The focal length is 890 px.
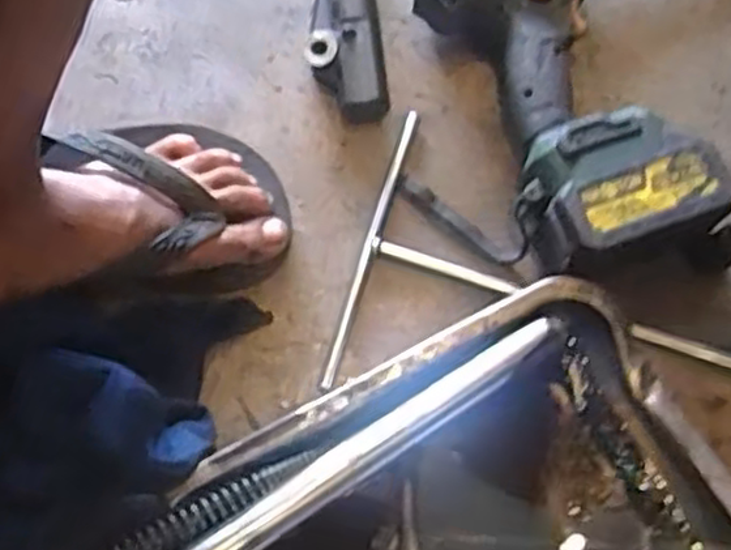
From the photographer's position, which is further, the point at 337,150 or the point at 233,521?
the point at 337,150

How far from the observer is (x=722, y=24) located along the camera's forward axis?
0.638 meters

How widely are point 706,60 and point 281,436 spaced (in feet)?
1.317

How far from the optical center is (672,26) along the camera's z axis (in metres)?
0.635

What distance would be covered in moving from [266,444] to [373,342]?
102 mm

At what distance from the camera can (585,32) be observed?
613mm

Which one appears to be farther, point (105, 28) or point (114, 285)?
point (105, 28)

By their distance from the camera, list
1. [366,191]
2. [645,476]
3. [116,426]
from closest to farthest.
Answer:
1. [116,426]
2. [645,476]
3. [366,191]

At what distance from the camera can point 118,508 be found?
1.708 ft

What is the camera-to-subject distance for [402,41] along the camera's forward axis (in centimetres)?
64.3

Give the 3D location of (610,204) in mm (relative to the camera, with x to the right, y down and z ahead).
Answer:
(144, -42, 522)

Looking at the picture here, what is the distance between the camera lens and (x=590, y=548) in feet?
1.803

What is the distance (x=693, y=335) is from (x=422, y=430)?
193 mm

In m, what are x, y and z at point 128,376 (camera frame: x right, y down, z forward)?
(-0.132, 0.056, 0.498)

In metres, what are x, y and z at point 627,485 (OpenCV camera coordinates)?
(0.159, 0.127, 0.552)

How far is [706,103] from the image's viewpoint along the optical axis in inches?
24.83

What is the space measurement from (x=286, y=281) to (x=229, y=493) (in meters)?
0.148

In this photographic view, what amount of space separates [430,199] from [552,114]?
9.9cm

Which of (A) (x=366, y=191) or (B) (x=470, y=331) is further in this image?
(A) (x=366, y=191)

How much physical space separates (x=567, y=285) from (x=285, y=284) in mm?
183

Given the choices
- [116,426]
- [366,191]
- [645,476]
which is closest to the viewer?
[116,426]

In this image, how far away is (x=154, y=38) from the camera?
643mm

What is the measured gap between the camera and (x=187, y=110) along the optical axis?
0.626 m
